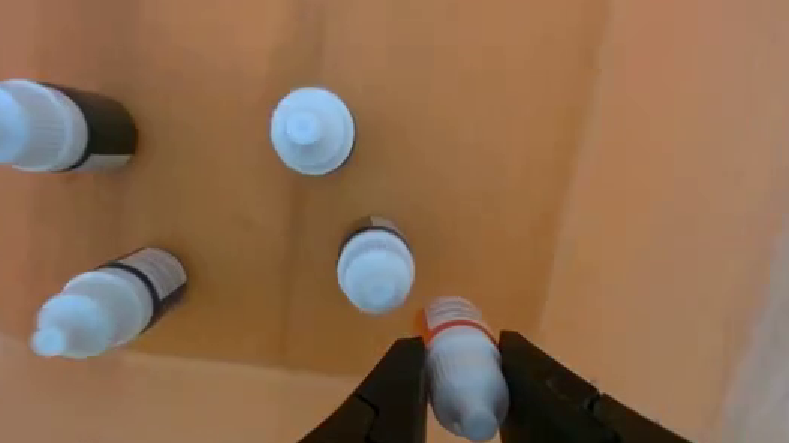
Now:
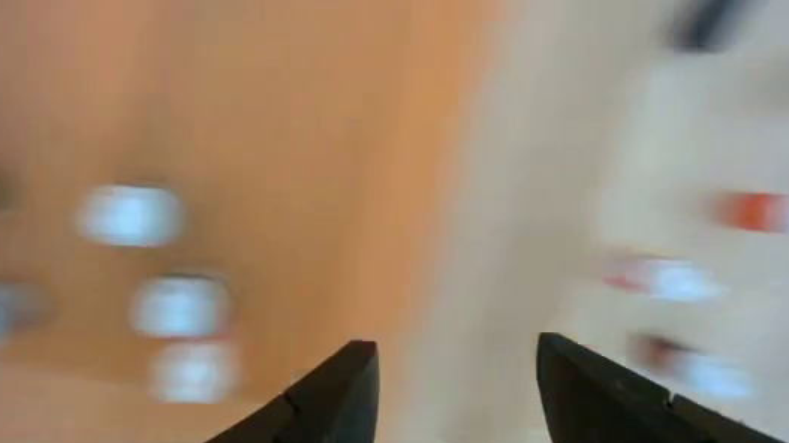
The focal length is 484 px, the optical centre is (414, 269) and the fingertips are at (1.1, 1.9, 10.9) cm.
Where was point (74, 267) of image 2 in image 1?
[227, 225]
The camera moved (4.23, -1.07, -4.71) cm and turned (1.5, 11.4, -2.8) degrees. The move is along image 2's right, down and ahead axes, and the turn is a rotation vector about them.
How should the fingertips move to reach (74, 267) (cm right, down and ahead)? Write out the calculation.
Match in image 1: (227, 225)
Lens distortion: small
With the camera's turn undone = (227, 225) rotated by (-1.5, -11.4, 2.8) degrees = (108, 221)
Parallax in y = 221 − 267 = -46 px
Pixels from centre = 221 − 269 = -48 px
Depth = (focal length × move down − pixels from centre × move ahead) ÷ parallax = (484 × (-1.07) − (-48) × (-4.71)) ÷ (-46) = (-517.88 − 226.08) ÷ (-46) = -743.96 ÷ (-46) = 16.2 cm
Right of the camera = (x − centre x) × depth ÷ focal length = (74 − 414) × 16.2 ÷ 484 = -11.4 cm
Down from the camera = (y − centre y) × depth ÷ focal length = (267 − 269) × 16.2 ÷ 484 = -0.1 cm
Offset = (right, down, depth) − fingertips = (-11.4, -0.1, 16.2) − (1.1, 1.9, 10.9) = (-12.5, -2.0, 5.3) cm
Between the fingers? no
